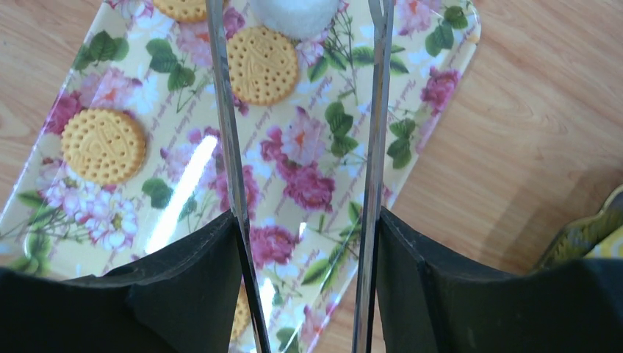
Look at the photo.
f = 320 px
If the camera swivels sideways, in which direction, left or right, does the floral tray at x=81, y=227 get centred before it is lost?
Left.
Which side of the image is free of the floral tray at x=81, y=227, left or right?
Right.
